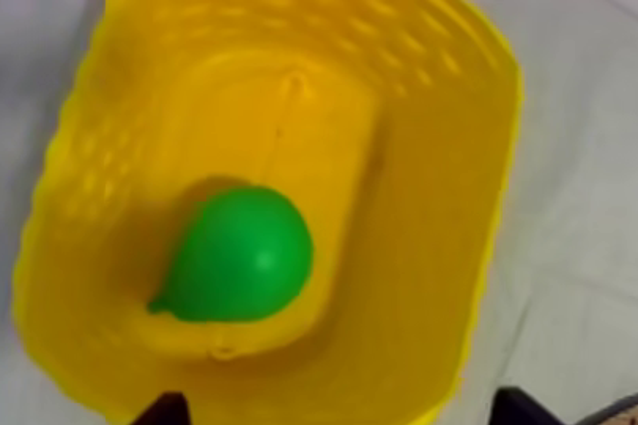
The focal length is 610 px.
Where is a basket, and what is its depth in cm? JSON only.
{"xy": [337, 101], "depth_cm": 35.2}
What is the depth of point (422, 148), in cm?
32.7
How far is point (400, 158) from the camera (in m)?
0.347
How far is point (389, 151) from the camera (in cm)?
35.6
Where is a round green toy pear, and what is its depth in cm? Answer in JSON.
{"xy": [238, 274], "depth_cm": 31.3}
